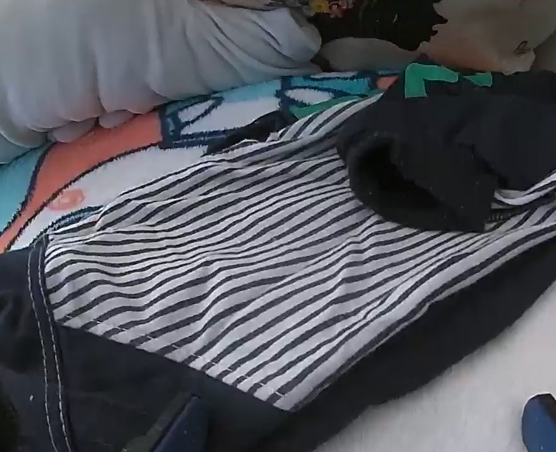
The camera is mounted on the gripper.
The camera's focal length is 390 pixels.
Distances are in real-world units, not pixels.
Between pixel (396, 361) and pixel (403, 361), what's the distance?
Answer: 0.2 centimeters
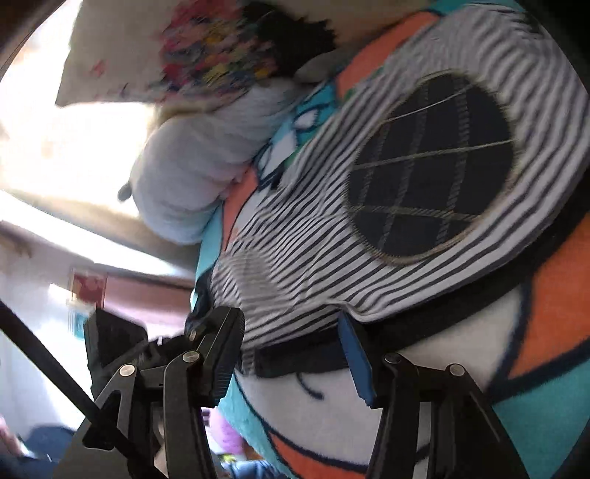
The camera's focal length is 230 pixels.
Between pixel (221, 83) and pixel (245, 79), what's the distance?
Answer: 2.4 centimeters
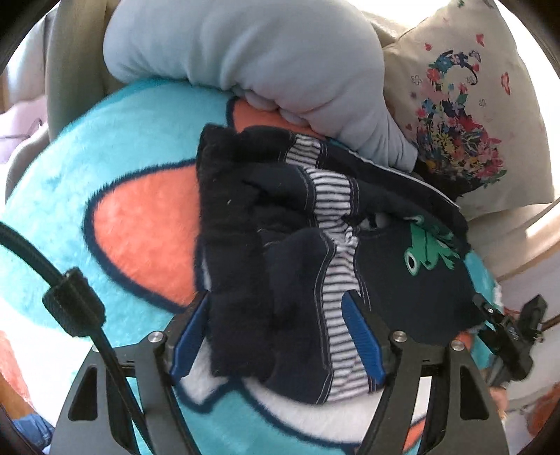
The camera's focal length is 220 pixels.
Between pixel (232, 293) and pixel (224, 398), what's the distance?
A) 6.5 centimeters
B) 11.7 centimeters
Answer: A
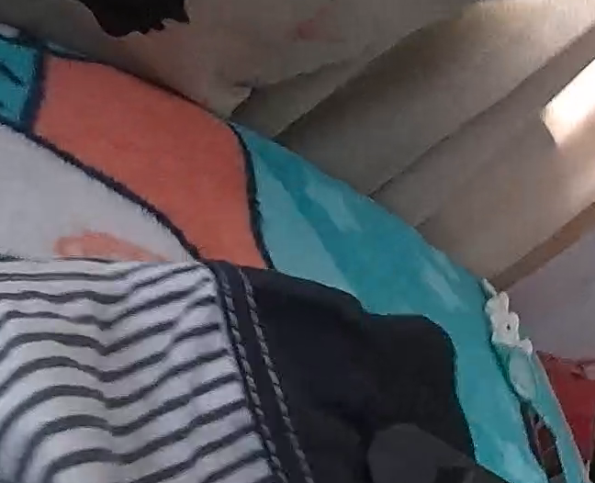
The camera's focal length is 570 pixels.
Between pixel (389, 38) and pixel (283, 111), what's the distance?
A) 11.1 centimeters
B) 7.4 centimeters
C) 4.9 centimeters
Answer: A
